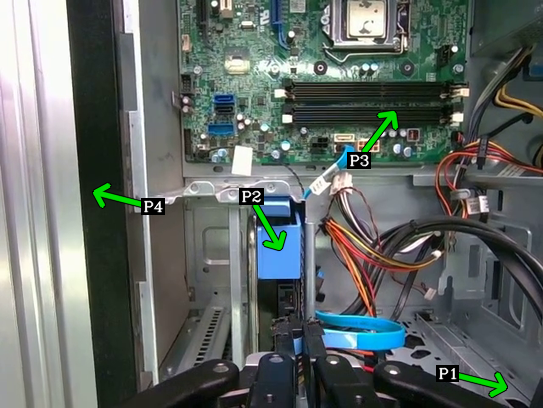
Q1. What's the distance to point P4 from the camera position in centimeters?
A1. 14.4

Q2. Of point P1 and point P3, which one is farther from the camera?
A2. point P3

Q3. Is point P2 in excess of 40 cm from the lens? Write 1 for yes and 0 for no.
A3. 0

